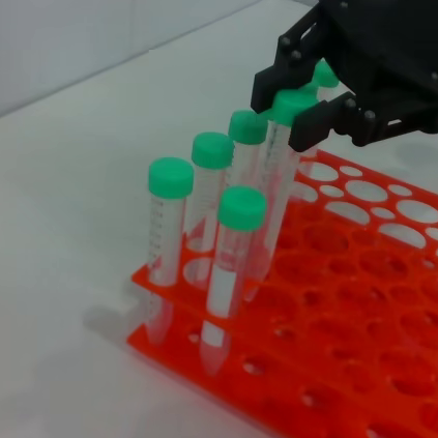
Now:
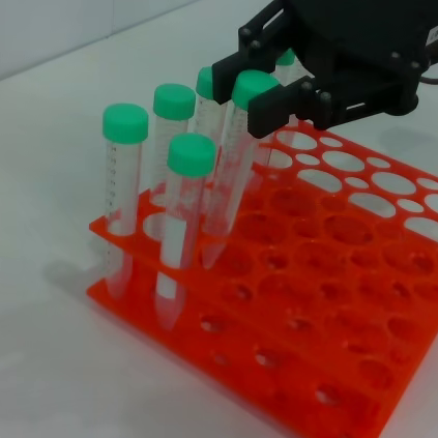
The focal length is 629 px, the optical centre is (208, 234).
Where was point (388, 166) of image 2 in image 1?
[410, 193]
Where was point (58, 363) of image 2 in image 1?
[101, 411]
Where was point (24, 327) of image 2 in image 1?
[65, 375]
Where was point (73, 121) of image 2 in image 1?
[97, 160]
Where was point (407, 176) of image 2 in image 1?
[430, 203]
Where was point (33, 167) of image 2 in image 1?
[62, 209]
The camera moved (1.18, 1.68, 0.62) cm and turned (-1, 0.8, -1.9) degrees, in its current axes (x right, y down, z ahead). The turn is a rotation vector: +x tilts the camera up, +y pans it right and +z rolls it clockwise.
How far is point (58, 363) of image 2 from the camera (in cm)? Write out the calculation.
In image 1: (101, 411)
Lens distortion: small
Corrected for the turn = (101, 411) rotated by (1, -0.8, 1.9) degrees = (87, 396)
Shift in y = 396 − 363 = 33 px
Pixels from centre = 396 − 234 = 162 px
Depth = (focal length × move down − pixels from centre × move ahead) / shift = (629 × 1.68 − 162 × 0.62) / 33 = (1056.72 − 100.44) / 33 = 956.28 / 33 = 29.0 cm
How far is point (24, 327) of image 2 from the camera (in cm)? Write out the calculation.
In image 1: (65, 375)
Lens distortion: small
Corrected for the turn = (65, 375) rotated by (1, -0.8, 1.9) degrees = (52, 359)
Shift in y = 359 − 327 = 32 px
Pixels from centre = 359 − 234 = 125 px
Depth = (focal length × move down − pixels from centre × move ahead) / shift = (629 × 1.68 − 125 × 0.62) / 32 = (1056.72 − 77.5) / 32 = 979.22 / 32 = 30.6 cm
